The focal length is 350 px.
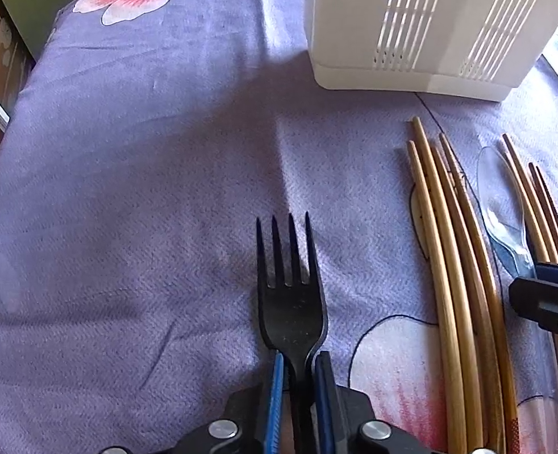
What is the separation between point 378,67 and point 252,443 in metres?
0.18

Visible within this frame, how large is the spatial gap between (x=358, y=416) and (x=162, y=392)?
7.8cm

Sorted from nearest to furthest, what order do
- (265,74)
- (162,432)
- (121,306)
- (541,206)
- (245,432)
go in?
1. (245,432)
2. (162,432)
3. (121,306)
4. (541,206)
5. (265,74)

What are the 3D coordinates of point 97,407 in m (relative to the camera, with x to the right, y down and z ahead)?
(-0.076, 0.070, 0.114)

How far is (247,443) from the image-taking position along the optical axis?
71mm

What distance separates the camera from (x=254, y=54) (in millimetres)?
202

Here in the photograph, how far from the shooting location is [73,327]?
0.13 meters

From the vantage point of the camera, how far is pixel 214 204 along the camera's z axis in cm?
15.3

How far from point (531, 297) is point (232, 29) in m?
0.24

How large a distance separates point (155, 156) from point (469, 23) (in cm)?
17.1

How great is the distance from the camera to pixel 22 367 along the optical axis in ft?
0.40

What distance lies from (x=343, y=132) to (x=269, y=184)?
0.05 metres

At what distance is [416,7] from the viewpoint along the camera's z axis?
0.429 feet

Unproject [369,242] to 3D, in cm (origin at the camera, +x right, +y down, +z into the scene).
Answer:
(3.8, 0.6, 14.4)

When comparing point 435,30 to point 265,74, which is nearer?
point 435,30

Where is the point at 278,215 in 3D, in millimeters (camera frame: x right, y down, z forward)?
(0, -5, 149)

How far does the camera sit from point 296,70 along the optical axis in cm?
19.4

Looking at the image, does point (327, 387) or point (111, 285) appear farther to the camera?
point (111, 285)

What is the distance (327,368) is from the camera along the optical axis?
10.2 cm

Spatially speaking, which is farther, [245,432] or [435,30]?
[435,30]

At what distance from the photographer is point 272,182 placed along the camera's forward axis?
0.16 m

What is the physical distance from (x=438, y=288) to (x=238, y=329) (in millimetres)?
83

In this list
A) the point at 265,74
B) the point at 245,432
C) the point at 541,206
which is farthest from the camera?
the point at 265,74
